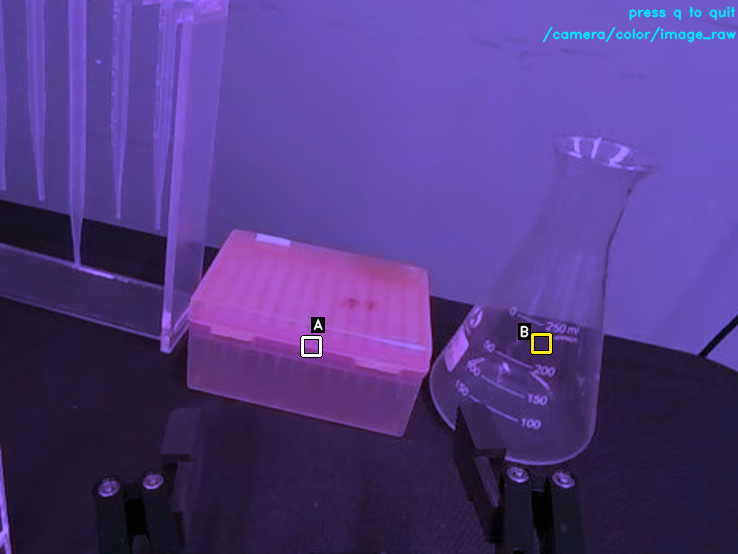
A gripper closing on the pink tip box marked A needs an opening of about 4.6 inches.
